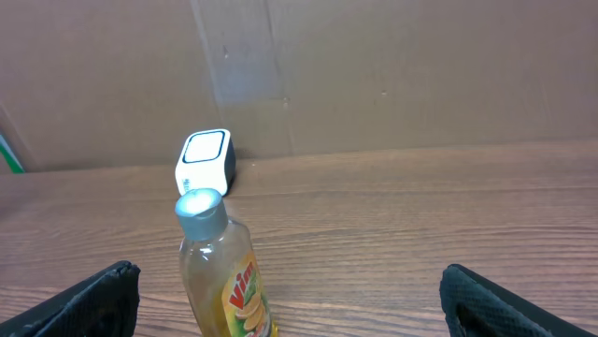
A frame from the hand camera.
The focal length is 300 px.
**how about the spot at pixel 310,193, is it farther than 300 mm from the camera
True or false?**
True

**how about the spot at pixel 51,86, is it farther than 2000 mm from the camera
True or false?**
False

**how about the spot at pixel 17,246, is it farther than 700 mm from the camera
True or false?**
False

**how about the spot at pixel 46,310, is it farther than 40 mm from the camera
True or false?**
True

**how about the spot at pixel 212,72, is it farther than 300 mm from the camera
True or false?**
True

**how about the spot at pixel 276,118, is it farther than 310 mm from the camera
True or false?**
True

